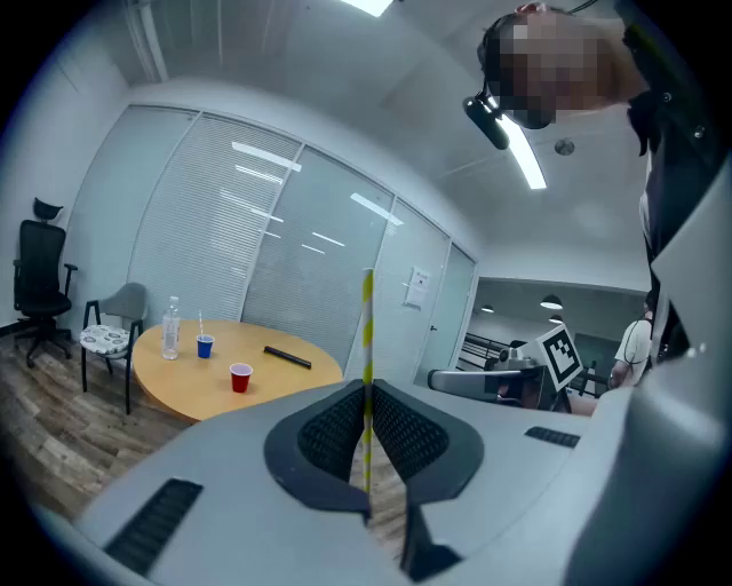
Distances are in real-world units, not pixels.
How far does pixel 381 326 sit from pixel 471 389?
5.700ft

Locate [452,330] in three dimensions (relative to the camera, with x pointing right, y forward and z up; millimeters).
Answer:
(1398, 2573, -576)

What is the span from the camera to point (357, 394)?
99 mm

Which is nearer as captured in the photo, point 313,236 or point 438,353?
point 313,236

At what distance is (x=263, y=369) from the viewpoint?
0.64 m

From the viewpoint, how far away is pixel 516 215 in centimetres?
237.8

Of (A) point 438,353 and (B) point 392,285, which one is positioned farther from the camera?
(A) point 438,353

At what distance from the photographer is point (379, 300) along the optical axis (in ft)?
6.01

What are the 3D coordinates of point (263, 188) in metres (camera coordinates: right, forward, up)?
(-0.849, 1.190, 0.890)

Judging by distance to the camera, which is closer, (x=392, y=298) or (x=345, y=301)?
(x=345, y=301)

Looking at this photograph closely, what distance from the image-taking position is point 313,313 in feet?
4.97

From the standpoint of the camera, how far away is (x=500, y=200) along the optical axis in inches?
91.45

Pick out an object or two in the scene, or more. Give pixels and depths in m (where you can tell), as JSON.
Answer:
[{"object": "chair", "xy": [109, 333]}, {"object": "round wooden table", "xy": [184, 383]}, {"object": "straw", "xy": [366, 333]}, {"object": "black bar", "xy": [288, 357], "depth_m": 0.794}, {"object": "water bottle", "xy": [173, 329]}, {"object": "red cup", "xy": [241, 379], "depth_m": 0.440}]

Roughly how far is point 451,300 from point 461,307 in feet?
1.15

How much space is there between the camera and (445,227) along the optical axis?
2253 millimetres

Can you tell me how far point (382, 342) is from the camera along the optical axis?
191.2cm

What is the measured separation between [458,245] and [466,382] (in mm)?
2744

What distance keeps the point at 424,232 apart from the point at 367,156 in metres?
1.14
